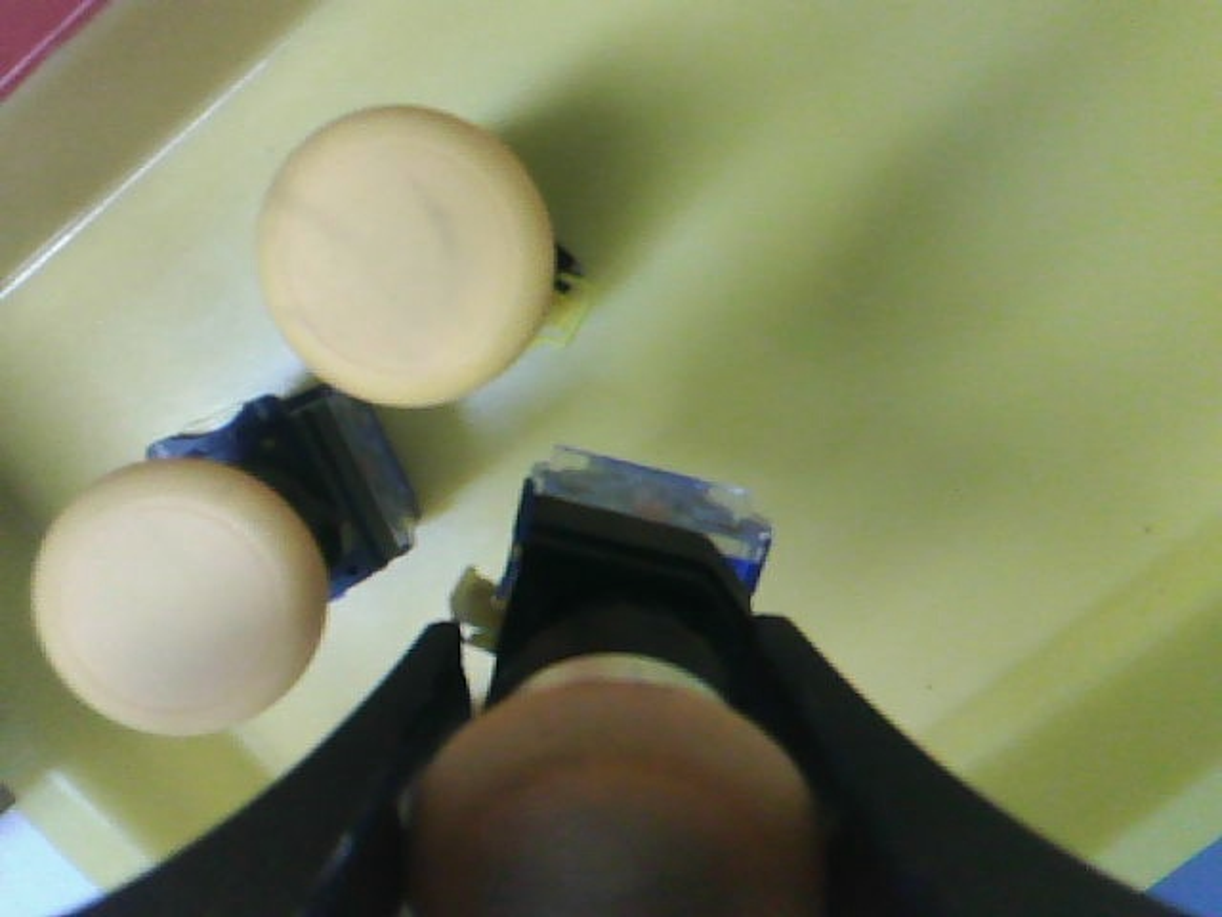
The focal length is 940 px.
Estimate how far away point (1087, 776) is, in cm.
19.9
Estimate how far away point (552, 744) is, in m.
0.074
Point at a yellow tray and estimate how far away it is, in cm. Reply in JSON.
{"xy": [915, 325], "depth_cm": 20.0}
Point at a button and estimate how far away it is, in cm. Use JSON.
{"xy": [623, 795], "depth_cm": 7.1}
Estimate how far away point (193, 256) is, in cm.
19.5
